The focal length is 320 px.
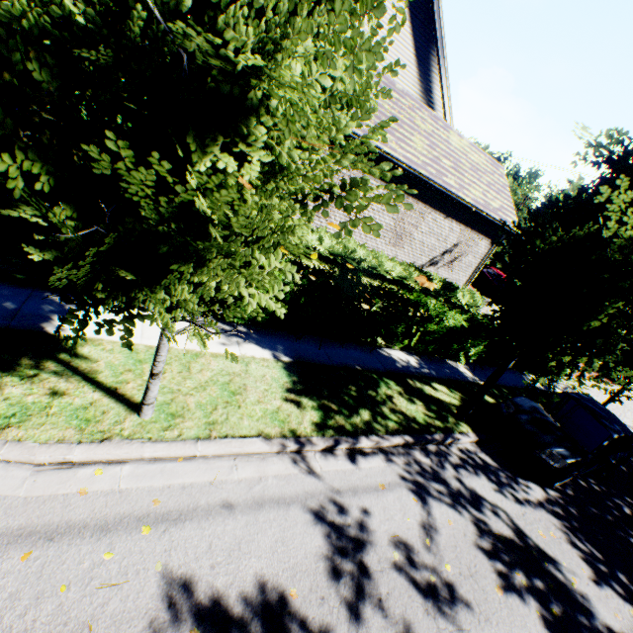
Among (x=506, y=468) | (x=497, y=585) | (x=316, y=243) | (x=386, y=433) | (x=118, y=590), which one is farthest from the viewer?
(x=316, y=243)

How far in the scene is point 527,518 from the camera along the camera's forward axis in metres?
6.02

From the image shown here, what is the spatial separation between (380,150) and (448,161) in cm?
389

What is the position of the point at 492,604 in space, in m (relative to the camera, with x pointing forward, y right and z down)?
(4.25, 2.36, 3.87)

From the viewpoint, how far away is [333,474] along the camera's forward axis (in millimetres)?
4945

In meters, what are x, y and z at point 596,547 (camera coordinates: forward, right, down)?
(6.19, 5.48, 4.51)

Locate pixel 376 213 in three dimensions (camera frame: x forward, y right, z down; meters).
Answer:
(11.19, 2.12, -3.65)

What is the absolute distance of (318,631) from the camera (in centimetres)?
321

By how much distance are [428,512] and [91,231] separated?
585 cm

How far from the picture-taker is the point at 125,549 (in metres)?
3.10

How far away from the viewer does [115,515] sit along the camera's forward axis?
329 cm

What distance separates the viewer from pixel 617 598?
530 cm

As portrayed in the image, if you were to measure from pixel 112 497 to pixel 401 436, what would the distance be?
4841mm

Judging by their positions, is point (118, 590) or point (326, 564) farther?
point (326, 564)

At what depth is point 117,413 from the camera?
4.11 meters

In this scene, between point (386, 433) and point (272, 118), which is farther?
point (386, 433)

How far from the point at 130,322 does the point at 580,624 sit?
7227mm

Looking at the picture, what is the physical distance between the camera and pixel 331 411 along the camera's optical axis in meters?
6.00

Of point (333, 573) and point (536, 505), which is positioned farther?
point (536, 505)

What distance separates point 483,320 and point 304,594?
10.3m

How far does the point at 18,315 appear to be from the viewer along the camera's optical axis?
4.75m

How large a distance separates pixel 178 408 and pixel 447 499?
4.77 meters

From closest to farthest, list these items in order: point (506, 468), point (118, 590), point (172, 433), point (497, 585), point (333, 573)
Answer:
1. point (118, 590)
2. point (333, 573)
3. point (172, 433)
4. point (497, 585)
5. point (506, 468)
